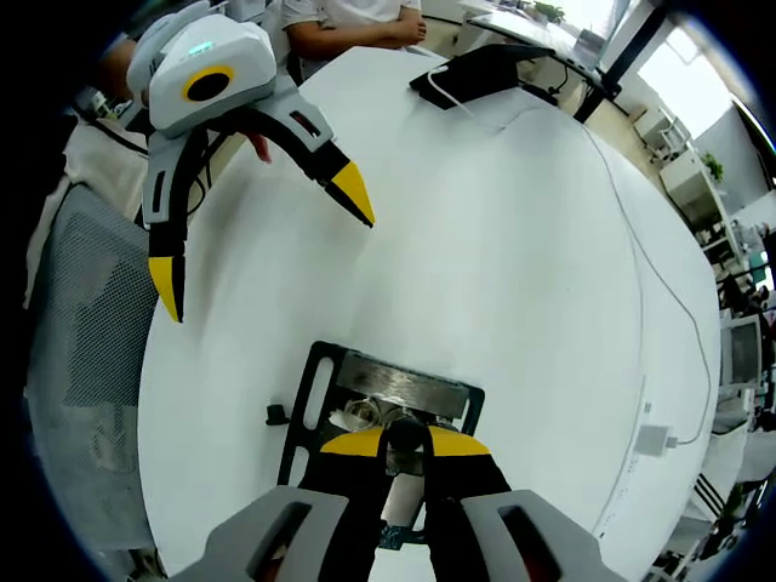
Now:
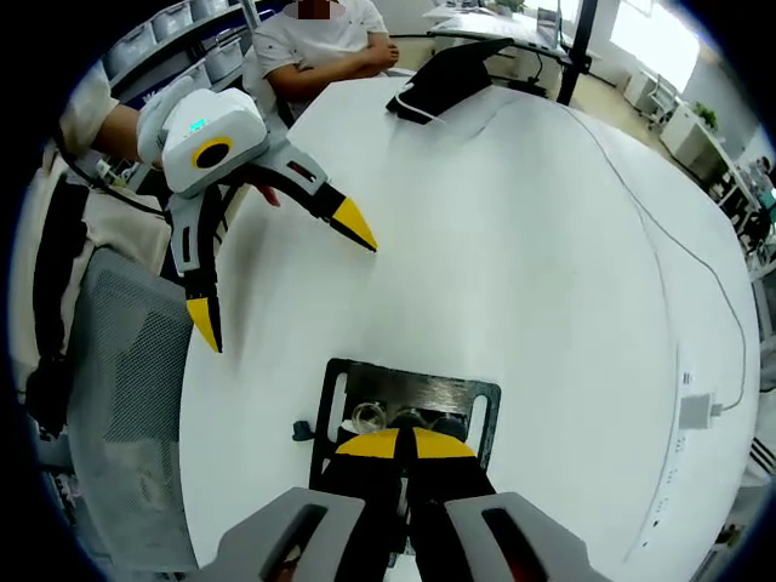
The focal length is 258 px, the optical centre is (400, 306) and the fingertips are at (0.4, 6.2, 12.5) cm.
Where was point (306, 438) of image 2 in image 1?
[280, 423]
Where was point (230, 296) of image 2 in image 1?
[202, 258]
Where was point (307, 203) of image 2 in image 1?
[304, 161]
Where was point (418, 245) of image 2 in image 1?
[419, 230]
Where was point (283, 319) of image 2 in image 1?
[259, 290]
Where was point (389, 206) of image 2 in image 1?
[395, 184]
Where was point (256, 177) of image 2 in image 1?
[251, 125]
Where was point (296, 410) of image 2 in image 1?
[270, 392]
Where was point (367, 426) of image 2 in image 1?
[355, 421]
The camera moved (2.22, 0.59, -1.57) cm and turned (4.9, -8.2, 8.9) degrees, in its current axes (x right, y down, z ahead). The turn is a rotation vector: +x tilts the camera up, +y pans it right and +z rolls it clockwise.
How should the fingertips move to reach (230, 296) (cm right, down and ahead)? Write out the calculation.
In image 1: (202, 258)
Lens distortion: too large to triangulate
Depth ≈ 22.9 cm
Right of the camera ≈ -17.8 cm
Down from the camera ≈ -1.1 cm
From the fingertips = (right, down, depth) - fingertips = (-17.8, -1.1, 22.9) - (0.4, 6.2, 12.5) = (-18.2, -7.3, 10.4) cm
Is that point where the fingertips would close? no
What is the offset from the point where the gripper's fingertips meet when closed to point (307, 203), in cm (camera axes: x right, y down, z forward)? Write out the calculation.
In image 1: (304, 161)
Lens distortion: too large to triangulate
Depth ≈ 18.0 cm
Right of the camera ≈ -7.2 cm
Down from the camera ≈ -8.1 cm
From the fingertips = (right, down, depth) - fingertips = (-7.2, -8.1, 18.0) - (0.4, 6.2, 12.5) = (-7.6, -14.3, 5.5) cm
Is that point where the fingertips would close? no
